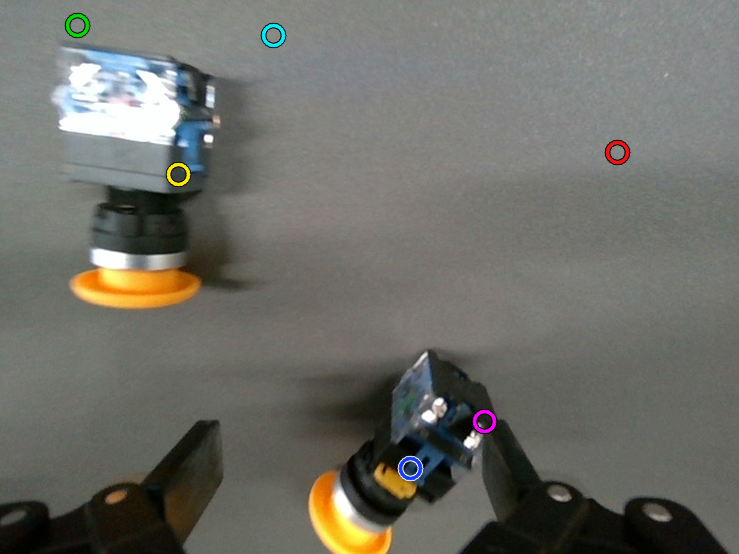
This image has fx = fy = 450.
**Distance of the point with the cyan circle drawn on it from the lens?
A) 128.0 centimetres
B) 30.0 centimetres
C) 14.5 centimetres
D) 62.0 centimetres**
C

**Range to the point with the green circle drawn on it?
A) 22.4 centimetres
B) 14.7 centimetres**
B

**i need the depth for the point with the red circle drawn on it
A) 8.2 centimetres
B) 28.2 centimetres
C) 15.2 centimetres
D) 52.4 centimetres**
C

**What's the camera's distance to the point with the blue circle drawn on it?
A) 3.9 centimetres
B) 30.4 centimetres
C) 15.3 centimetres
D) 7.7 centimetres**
C

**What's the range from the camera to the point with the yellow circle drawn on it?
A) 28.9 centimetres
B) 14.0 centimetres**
B

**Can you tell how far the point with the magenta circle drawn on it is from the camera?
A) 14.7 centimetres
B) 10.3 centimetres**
A

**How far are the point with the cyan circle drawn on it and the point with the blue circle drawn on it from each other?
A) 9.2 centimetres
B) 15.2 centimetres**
B

